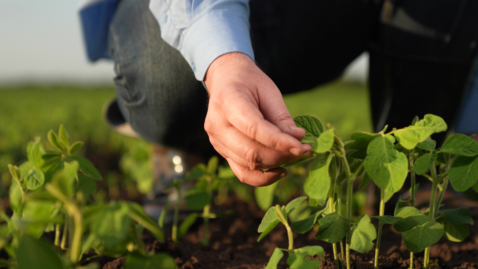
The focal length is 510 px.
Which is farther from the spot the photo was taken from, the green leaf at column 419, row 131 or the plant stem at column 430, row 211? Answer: plant stem
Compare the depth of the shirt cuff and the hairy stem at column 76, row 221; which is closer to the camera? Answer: hairy stem
